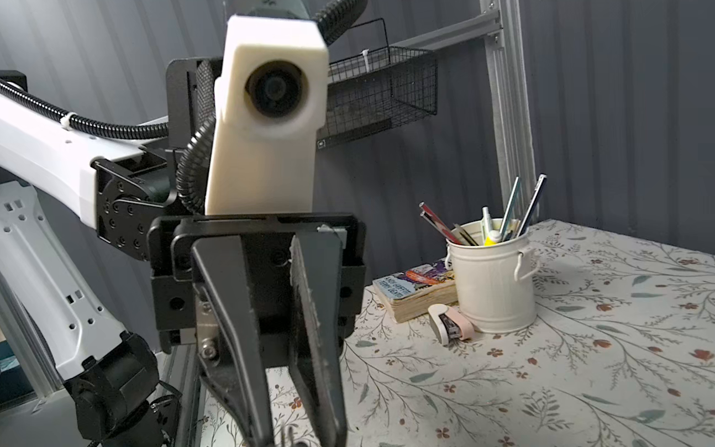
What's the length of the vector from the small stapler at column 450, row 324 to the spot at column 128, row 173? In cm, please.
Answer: Approx. 42.0 cm.
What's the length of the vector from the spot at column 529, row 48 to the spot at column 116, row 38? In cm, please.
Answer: Approx. 73.7 cm.
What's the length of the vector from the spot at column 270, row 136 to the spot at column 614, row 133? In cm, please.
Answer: Approx. 69.8 cm.
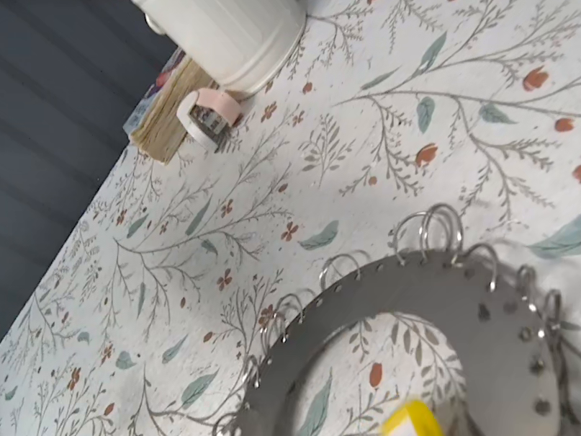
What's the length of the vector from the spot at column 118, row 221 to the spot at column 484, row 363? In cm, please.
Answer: Approx. 42.3 cm.
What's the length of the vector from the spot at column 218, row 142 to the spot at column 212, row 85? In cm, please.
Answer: Approx. 9.0 cm.
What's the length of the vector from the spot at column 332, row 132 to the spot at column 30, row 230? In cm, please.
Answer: Approx. 49.9 cm.
